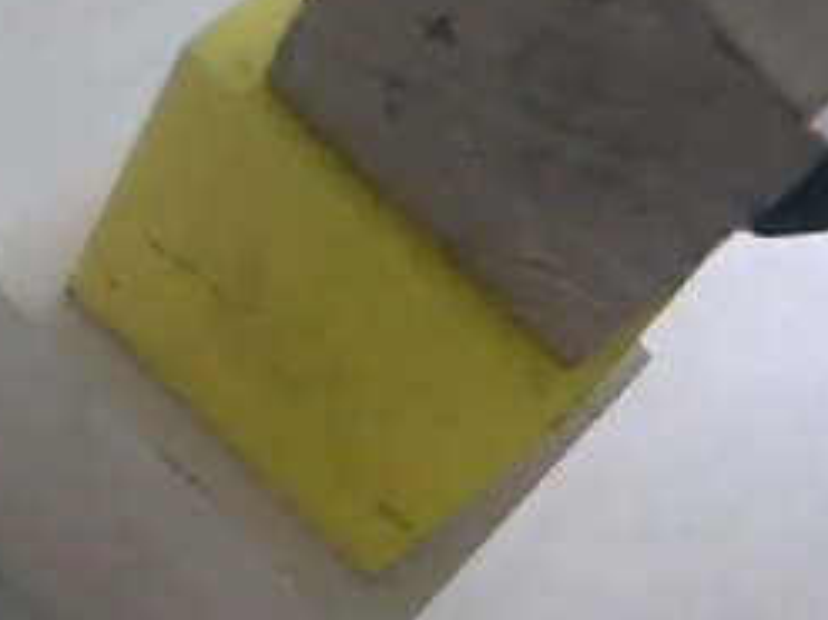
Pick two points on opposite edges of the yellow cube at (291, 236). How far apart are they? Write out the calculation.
Physical span ~ 6.1 cm
Endpoints: (164, 88), (498, 477)
Span in pixels = sqrt((498 - 164)**2 + (477 - 88)**2) = 513 px
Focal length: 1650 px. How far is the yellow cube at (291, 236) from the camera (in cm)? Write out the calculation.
Distance from the camera = focal length * physical span / span in pixels = 1650 * 6.1 / 513 = 19.6 cm
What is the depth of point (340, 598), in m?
0.24
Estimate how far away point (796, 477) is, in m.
0.39
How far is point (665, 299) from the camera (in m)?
0.18
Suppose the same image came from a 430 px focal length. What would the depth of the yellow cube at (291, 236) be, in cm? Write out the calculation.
Distance from the camera = focal length * physical span / span in pixels = 430 * 6.1 / 513 = 5.1 cm
